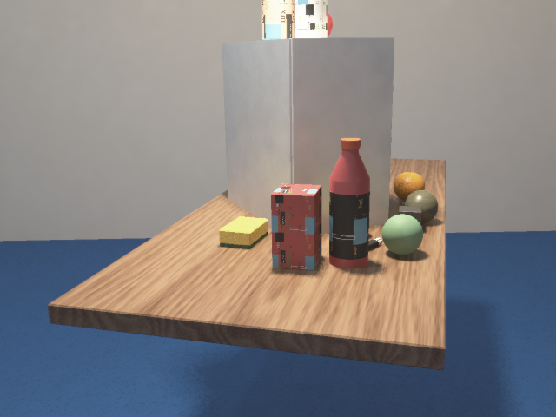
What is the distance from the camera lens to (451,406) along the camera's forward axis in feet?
6.145

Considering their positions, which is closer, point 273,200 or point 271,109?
point 273,200

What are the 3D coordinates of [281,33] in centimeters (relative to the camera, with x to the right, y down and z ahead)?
(0.8, -35.9, 121.5)

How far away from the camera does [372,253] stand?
3.256 ft

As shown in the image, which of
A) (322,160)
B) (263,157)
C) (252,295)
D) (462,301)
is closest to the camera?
(252,295)

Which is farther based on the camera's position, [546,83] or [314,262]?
[546,83]

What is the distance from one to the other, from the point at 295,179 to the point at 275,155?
76 millimetres

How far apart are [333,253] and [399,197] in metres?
0.449

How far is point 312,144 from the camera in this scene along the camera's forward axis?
41.38 inches

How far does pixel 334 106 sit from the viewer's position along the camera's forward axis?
41.45 inches

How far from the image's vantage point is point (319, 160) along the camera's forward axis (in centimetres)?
106.4

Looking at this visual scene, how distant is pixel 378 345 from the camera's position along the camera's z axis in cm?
69.4

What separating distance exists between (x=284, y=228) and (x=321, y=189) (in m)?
0.093

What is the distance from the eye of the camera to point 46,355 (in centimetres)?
222.6

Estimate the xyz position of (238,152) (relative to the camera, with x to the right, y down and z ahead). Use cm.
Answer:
(-8.5, -12.1, 127.7)

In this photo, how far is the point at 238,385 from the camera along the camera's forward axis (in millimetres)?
2009

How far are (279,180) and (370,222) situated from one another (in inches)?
7.80
